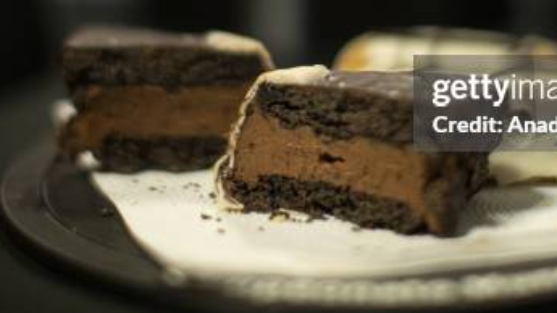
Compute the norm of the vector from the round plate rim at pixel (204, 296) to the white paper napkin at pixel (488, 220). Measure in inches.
3.1 in
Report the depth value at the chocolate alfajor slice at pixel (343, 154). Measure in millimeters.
428 mm
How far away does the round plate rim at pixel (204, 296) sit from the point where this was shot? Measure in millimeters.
380 mm
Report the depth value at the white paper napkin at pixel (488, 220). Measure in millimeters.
426 mm
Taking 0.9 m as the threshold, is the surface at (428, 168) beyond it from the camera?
no
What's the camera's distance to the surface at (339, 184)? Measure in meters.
0.428 m
